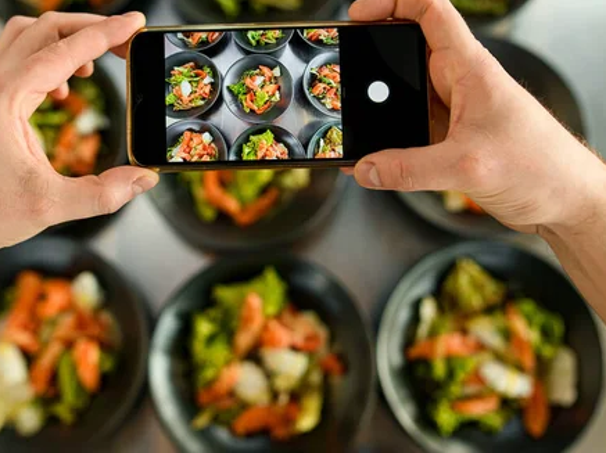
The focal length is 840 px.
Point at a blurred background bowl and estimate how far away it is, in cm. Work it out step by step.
Pixel: (129, 353)
Opposite edges: (54, 237), (99, 445)
Span in pixels = √((99 − 54)² + (445 − 237)²) = 213 px
True span ≈ 15.3 cm
Distance = focal length × true span ÷ span in pixels = 840 × 15.3 ÷ 213 = 60.3 cm
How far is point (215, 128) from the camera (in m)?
0.47
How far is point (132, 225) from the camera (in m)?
0.66
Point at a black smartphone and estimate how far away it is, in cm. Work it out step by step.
Pixel: (275, 93)
Opposite edges: (128, 101), (430, 87)
Span in pixels = √((430 − 128)² + (101 − 87)²) = 302 px
True span ≈ 16.9 cm
Distance = focal length × true span ÷ span in pixels = 840 × 16.9 ÷ 302 = 47.0 cm
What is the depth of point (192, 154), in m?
0.47
